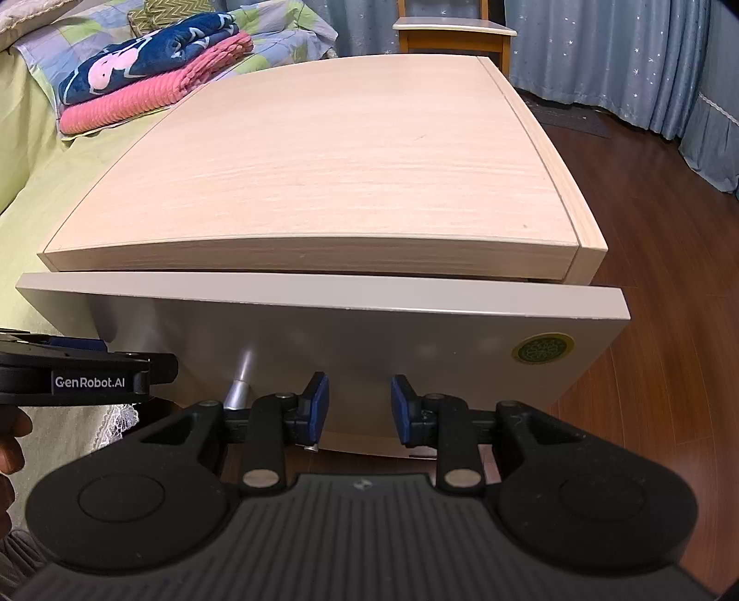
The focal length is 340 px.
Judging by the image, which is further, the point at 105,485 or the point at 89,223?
the point at 89,223

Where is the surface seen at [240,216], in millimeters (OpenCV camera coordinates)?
(-63, -41, 170)

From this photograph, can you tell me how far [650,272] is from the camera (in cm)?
67.8

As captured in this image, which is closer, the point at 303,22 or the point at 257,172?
the point at 257,172

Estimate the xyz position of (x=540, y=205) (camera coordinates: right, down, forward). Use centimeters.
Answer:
(8.7, -4.3, 14.8)

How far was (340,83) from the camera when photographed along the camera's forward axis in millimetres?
287

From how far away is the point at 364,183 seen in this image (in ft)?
0.565

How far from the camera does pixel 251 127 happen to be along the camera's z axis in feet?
0.806

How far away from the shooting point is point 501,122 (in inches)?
8.15

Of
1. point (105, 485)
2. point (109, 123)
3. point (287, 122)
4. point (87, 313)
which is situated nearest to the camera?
point (105, 485)

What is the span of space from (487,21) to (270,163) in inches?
54.91

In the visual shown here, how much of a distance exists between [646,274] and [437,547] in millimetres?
981

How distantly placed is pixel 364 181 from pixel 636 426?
68.0 centimetres

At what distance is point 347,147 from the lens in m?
0.200

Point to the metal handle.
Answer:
(237, 396)

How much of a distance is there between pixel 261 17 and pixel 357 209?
1.502 metres

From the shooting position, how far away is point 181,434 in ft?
0.243

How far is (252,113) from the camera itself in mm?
268
